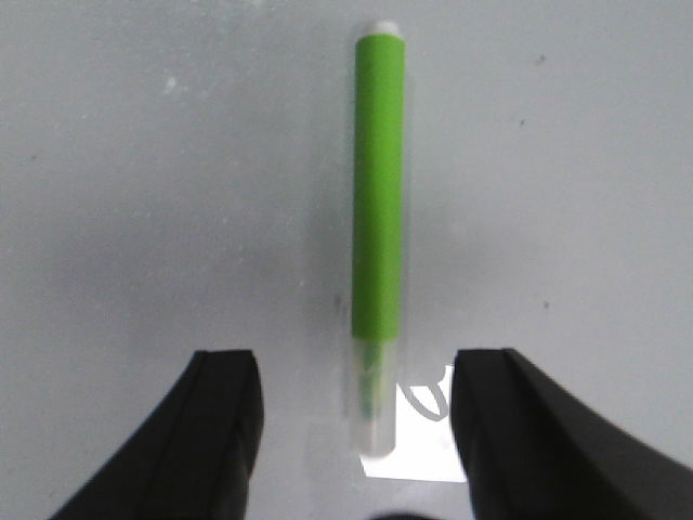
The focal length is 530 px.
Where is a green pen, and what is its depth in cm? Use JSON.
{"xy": [376, 262], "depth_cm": 18.0}
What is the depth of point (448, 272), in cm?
18.7
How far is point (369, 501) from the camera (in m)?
0.19
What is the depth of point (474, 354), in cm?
11.0
